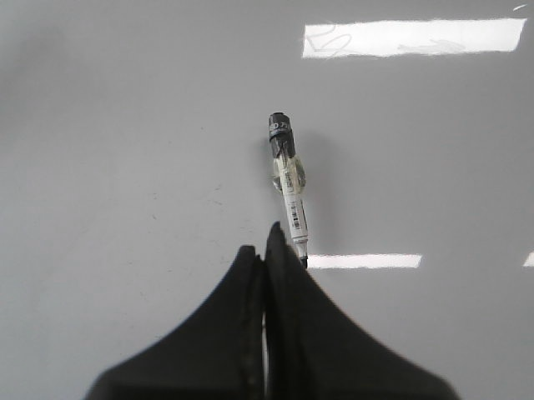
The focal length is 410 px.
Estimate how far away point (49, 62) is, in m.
0.397
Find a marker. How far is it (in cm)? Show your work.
Pixel: (288, 177)
Endpoints: (283, 114), (294, 245)
Size in the image = √((294 − 283)² + (245 − 114)²) = 131 px
Physical size ≈ 11.3 cm
Depth = focal length × physical size ÷ size in the image = 410 × 11.3 ÷ 131 = 35.4 cm
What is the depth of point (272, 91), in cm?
39.6
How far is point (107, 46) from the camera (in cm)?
40.3
